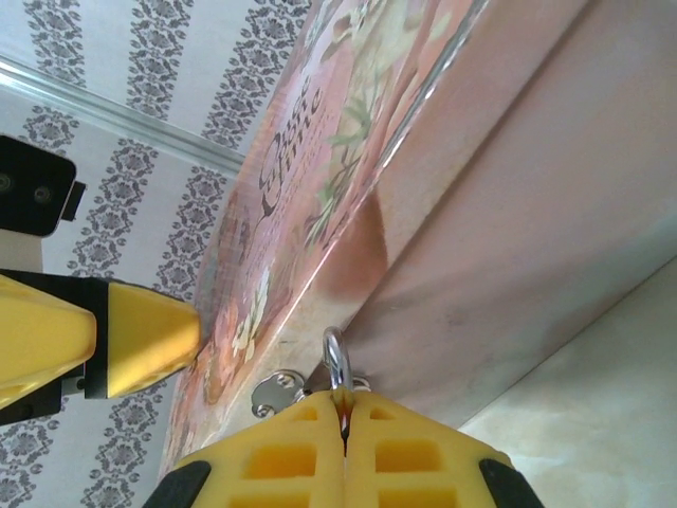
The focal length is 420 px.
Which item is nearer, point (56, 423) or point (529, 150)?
point (529, 150)

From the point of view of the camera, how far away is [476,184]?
0.081m

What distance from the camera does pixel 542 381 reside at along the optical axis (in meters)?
0.130

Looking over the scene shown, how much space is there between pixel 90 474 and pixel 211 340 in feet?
2.010

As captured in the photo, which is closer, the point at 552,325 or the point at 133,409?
the point at 552,325

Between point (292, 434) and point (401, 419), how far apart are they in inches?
0.80

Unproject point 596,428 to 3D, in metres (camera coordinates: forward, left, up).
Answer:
(0.111, -0.070, -0.046)

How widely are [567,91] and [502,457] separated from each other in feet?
0.204

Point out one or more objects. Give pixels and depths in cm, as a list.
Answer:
- small metal plate (277, 394): 11.5 cm
- pink illustrated box (348, 138): 9.9 cm

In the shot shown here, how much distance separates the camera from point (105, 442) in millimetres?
640

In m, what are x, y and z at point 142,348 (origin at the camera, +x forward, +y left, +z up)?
(0.201, 0.095, -0.044)

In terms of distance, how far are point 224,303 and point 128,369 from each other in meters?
0.065

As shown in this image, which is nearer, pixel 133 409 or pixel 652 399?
pixel 652 399

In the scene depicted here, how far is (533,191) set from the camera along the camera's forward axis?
84 millimetres

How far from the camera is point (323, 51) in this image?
0.153 m

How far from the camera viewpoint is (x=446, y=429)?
74 millimetres

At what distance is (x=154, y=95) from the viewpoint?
0.698 m

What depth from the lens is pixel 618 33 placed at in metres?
0.066
